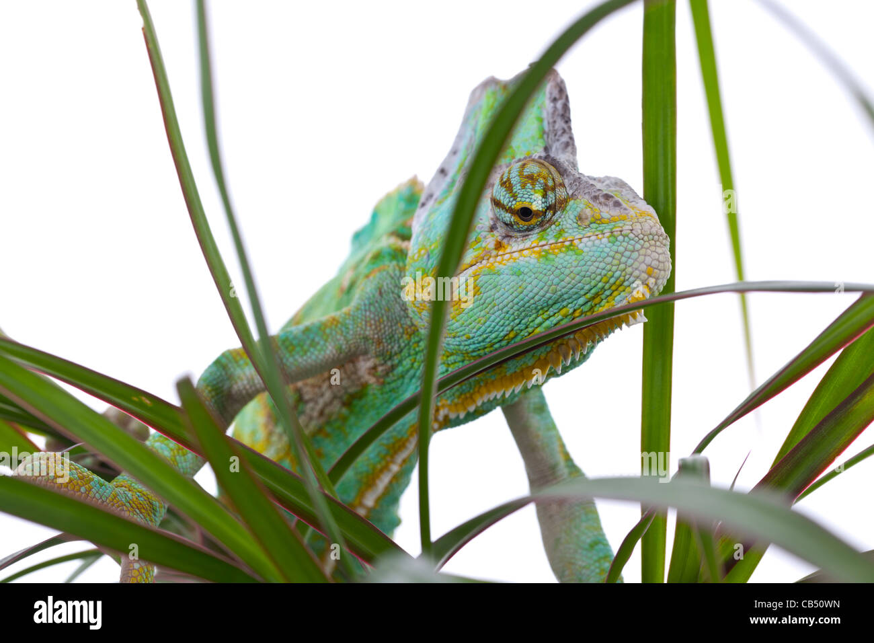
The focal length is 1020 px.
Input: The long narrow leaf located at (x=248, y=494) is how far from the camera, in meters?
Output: 0.160 meters
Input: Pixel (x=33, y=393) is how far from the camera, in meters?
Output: 0.169 meters
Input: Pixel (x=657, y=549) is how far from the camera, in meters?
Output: 0.211 meters
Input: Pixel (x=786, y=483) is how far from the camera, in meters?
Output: 0.196 meters
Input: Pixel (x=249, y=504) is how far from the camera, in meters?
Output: 0.160 meters
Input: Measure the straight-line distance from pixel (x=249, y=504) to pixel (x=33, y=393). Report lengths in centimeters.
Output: 4.2 centimeters
